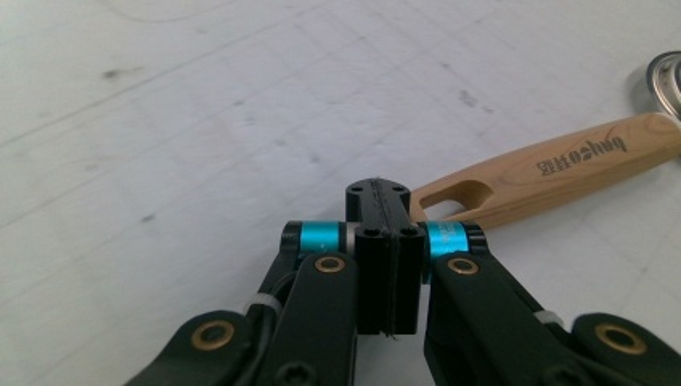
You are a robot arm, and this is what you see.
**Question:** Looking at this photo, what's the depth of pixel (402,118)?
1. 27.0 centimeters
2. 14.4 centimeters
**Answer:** 2

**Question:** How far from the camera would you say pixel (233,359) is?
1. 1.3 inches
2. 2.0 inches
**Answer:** 2

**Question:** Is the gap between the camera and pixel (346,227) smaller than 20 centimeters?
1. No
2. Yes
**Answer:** 2

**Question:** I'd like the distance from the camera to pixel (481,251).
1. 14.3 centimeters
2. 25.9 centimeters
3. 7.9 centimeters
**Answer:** 3

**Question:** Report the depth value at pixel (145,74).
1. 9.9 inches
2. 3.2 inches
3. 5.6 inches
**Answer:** 3

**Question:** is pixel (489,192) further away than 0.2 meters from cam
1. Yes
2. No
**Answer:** 2

